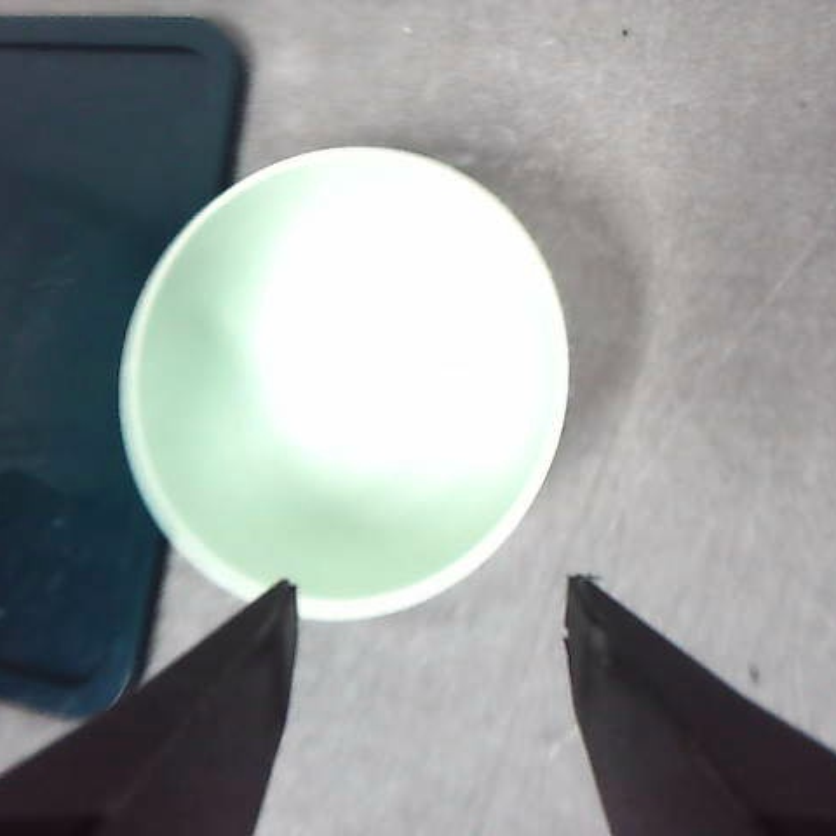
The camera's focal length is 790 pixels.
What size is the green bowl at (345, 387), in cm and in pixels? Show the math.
Real size ≈ 13.8 cm
Edges: (343, 148), (343, 619)
Size in pixels = 619 − 148 = 471 px
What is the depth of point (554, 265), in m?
0.27
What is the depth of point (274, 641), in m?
0.11
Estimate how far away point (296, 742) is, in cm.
28.0
